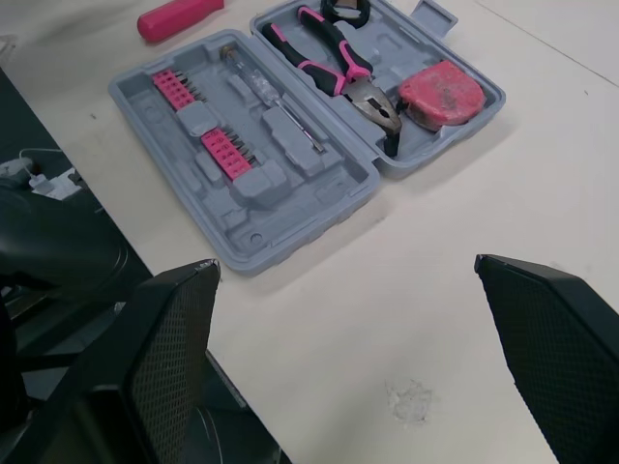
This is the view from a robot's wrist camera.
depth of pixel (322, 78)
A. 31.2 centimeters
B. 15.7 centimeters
A
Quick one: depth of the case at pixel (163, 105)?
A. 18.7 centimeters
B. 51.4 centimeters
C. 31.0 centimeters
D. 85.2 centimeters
C
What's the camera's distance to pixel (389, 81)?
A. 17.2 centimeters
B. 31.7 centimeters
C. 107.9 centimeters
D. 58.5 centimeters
B
